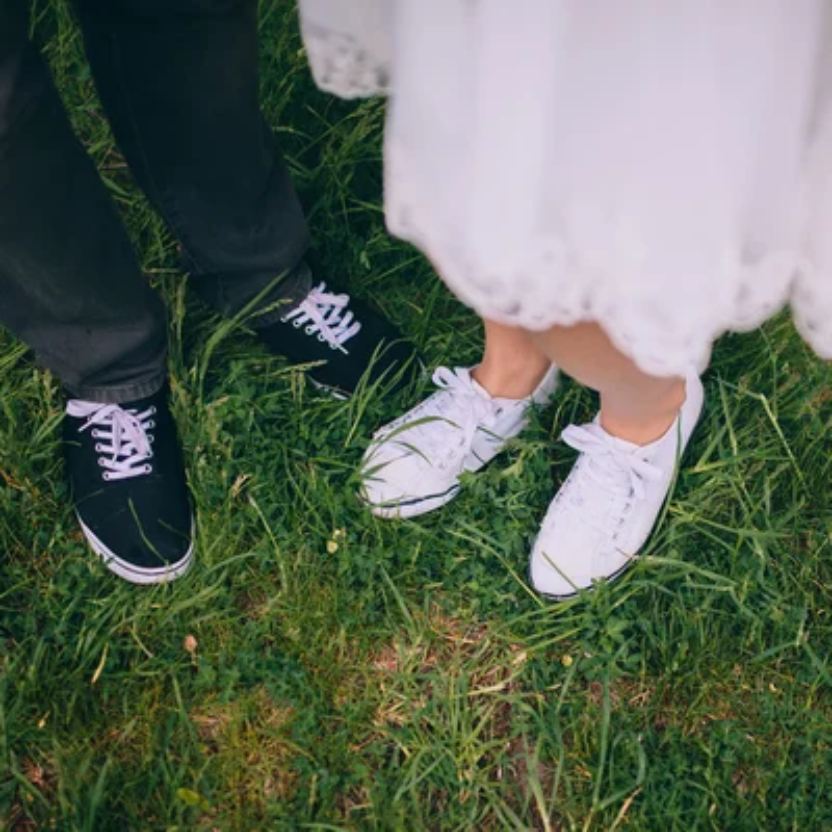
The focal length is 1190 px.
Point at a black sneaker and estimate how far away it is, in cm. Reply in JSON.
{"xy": [130, 487], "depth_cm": 108.2}
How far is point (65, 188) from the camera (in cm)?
92.9
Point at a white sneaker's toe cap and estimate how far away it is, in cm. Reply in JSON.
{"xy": [573, 560], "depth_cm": 107.7}
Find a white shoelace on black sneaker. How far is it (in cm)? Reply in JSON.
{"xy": [117, 435], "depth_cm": 108.8}
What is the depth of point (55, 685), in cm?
102.2
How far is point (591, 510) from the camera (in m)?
1.078
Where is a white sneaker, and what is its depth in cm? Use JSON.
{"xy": [608, 502], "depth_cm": 107.6}
